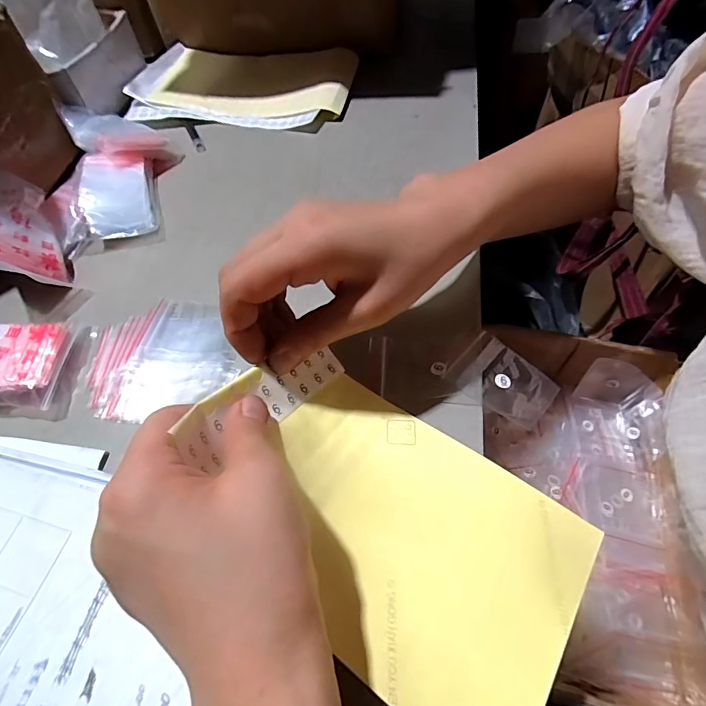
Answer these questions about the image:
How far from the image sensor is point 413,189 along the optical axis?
0.848 feet

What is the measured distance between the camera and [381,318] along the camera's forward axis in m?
0.231

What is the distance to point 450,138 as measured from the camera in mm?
446

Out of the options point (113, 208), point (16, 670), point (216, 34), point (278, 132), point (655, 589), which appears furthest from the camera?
point (216, 34)

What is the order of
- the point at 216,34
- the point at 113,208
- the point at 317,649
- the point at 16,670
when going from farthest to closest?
the point at 216,34, the point at 113,208, the point at 16,670, the point at 317,649

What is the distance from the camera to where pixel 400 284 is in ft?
0.736

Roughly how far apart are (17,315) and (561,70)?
0.829 meters

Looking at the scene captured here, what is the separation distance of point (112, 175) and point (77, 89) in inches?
5.28

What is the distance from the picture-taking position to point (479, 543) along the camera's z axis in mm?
228

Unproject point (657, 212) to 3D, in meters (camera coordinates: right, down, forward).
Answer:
(0.190, -0.088, 0.277)

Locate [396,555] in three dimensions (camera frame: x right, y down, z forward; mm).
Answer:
(22, 101, 222)

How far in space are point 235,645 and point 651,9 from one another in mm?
780

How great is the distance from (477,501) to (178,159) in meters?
0.424

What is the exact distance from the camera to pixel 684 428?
23.7 cm

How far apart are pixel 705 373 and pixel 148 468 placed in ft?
0.898

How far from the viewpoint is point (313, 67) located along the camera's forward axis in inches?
20.72

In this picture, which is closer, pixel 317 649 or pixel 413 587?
pixel 317 649

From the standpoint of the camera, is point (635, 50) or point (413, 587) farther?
point (635, 50)

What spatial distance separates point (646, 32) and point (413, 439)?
2.029 ft

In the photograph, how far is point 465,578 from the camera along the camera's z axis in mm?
218

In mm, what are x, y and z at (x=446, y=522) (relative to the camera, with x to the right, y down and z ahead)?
(49, 89, 234)

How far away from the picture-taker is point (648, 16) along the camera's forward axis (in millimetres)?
557

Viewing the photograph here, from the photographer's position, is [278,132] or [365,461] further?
[278,132]
